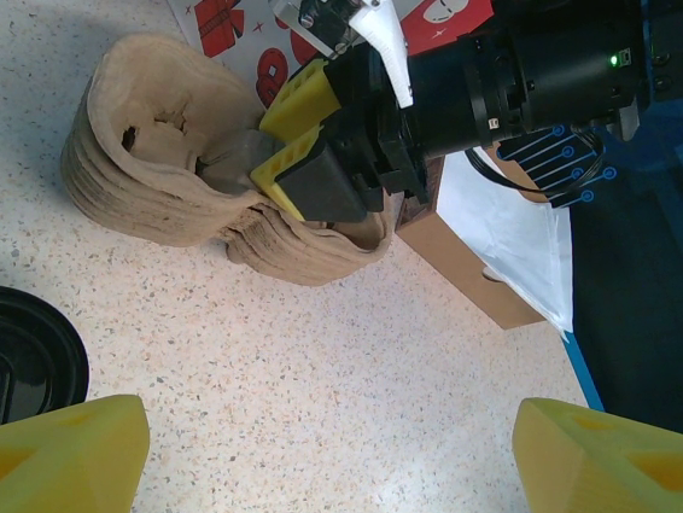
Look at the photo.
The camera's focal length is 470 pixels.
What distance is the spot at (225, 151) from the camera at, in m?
0.293
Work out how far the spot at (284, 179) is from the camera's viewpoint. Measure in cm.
25.4
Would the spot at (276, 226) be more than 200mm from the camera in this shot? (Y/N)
Y.
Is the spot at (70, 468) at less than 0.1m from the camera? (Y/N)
Y.
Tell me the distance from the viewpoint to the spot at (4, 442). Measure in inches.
2.7
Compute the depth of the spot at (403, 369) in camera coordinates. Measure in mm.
460
